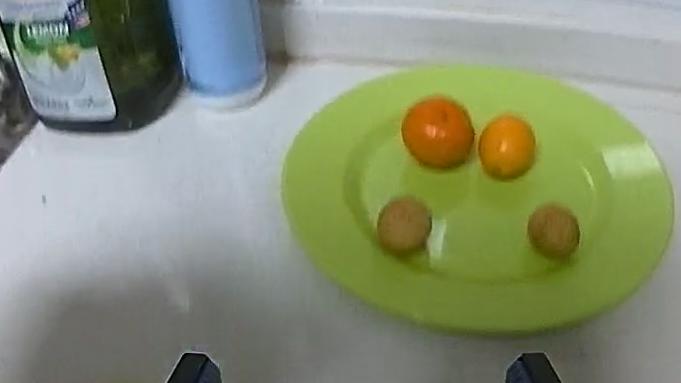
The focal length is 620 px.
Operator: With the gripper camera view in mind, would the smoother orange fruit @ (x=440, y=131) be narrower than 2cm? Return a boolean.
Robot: False
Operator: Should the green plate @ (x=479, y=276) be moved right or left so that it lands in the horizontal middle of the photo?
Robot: Left
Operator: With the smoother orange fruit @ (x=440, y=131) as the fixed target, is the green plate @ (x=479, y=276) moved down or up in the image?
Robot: Up
